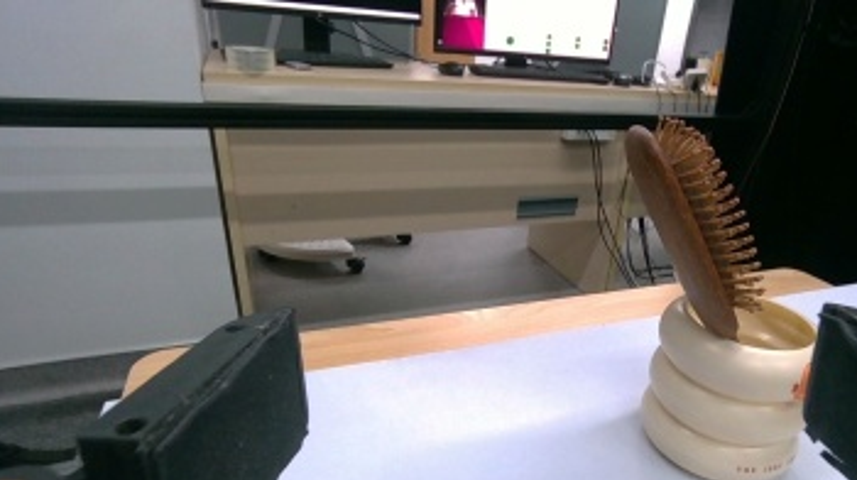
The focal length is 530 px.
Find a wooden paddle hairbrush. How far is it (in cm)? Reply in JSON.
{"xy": [696, 214], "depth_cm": 27.6}
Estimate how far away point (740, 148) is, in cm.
144.2
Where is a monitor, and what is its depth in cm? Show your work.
Pixel: (520, 30)
Edge pixels: (434, 33), (613, 33)
Size in the image = 613 - 434 = 179 px
Physical size ≈ 60.6 cm
Depth = focal length * physical size / size in the image = 530 * 60.6 / 179 = 179.4 cm
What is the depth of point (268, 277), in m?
1.888
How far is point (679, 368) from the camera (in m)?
0.328
